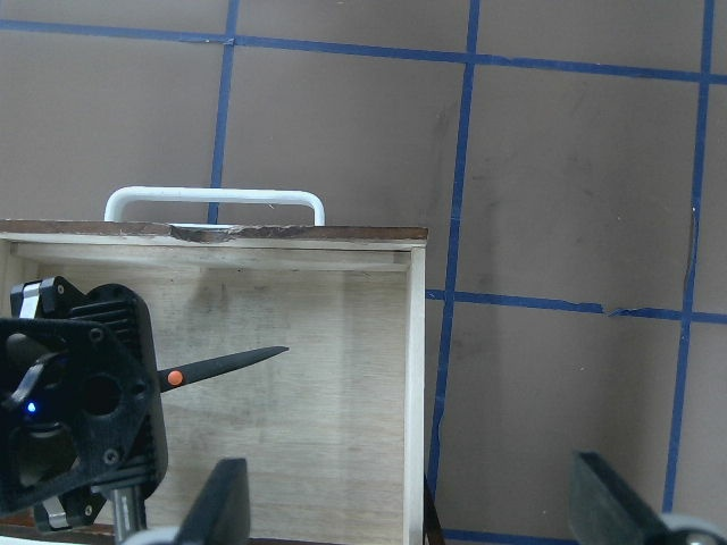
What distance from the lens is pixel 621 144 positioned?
0.527m

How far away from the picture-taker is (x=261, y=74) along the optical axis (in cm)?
52.7

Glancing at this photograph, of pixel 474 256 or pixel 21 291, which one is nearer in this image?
pixel 21 291

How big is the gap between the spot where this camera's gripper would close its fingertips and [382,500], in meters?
0.259

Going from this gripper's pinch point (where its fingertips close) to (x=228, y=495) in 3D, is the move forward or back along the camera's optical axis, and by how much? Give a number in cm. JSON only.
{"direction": "back", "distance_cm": 3.4}

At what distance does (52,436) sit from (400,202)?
376 millimetres

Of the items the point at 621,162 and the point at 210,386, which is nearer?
the point at 210,386

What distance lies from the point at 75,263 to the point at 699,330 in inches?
22.83

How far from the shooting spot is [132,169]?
527mm

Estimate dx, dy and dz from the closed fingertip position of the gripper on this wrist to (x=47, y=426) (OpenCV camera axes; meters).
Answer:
(-0.137, 0.001, 0.044)

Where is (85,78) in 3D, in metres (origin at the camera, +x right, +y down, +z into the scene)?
(-0.287, -0.192, 0.527)

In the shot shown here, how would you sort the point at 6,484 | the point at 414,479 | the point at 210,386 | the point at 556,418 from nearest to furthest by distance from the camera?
the point at 6,484
the point at 414,479
the point at 210,386
the point at 556,418

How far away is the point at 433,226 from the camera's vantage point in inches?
20.73

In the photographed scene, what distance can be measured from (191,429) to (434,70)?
40.0 cm

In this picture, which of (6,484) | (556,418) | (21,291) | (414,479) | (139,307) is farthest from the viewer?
(556,418)

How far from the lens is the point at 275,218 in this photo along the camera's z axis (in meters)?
0.527

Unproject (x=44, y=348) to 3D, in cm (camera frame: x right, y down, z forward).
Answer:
(-12.6, 3.1, 20.3)

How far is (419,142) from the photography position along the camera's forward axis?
527 millimetres

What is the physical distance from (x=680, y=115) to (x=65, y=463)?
588mm

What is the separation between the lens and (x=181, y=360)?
412mm

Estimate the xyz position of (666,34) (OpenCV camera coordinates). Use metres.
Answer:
(0.299, -0.237, 0.528)

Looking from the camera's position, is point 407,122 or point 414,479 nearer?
point 414,479

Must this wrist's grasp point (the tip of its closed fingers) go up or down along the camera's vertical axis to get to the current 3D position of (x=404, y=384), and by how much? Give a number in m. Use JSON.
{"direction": "down", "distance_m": 0.028}

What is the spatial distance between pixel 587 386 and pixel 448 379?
140 mm

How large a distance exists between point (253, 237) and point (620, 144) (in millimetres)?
384

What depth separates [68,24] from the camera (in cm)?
52.7

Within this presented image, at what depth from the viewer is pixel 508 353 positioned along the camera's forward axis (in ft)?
1.725
